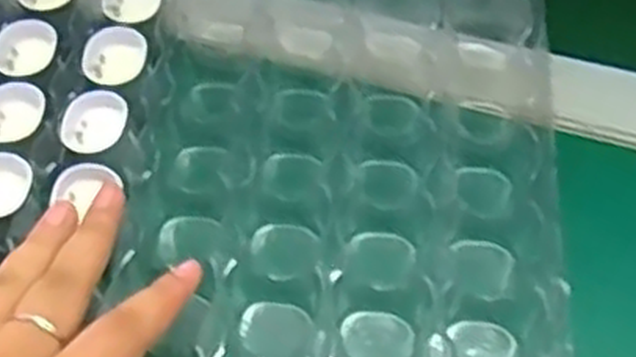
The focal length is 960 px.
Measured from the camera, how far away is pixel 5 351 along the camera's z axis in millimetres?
320

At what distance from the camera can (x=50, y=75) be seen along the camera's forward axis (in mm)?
411

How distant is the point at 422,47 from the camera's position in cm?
42.6

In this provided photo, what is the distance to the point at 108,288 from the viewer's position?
0.358 metres

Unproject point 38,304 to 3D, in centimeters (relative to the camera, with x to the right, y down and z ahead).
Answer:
(-9.9, 4.4, 33.6)

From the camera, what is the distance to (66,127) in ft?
1.322

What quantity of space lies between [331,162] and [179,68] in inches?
3.14

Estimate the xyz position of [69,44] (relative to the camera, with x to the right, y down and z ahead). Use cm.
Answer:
(-11.1, -6.0, 42.0)

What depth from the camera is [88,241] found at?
353mm

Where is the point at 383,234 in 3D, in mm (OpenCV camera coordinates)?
(27, 23, 409)

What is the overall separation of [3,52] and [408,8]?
182mm

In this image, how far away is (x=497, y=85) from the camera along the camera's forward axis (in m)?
0.444

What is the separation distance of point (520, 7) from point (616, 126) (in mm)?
69

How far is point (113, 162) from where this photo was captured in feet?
1.272

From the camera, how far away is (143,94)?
40.5 cm
